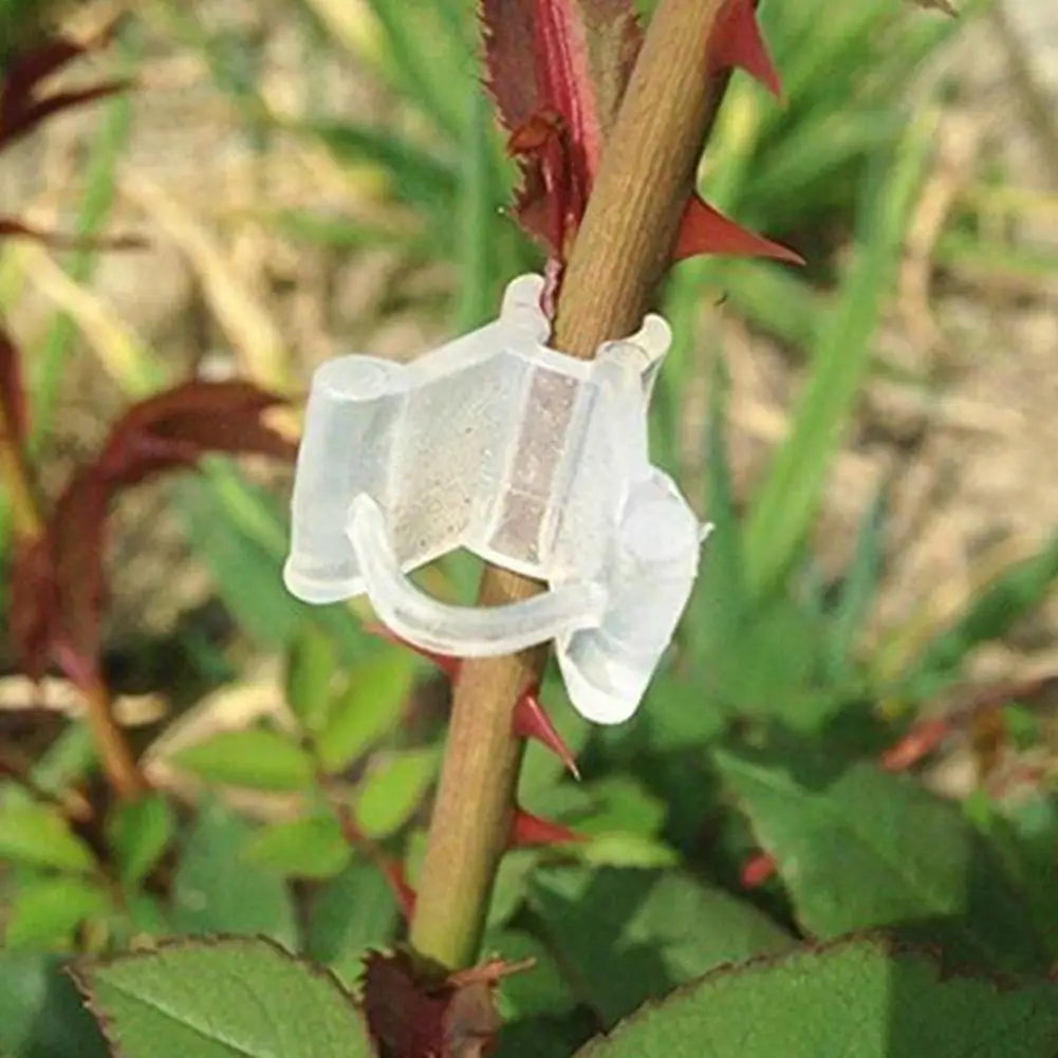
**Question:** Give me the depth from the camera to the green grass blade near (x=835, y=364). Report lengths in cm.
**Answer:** about 38.6 cm

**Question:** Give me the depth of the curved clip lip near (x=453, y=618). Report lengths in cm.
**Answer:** about 19.1 cm

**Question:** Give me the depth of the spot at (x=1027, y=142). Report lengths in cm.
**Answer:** about 48.5 cm

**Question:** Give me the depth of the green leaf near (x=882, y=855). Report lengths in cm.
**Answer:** about 25.3 cm

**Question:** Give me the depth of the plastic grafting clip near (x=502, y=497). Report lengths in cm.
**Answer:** about 19.4 cm

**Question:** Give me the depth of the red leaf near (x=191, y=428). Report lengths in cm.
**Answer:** about 27.1 cm

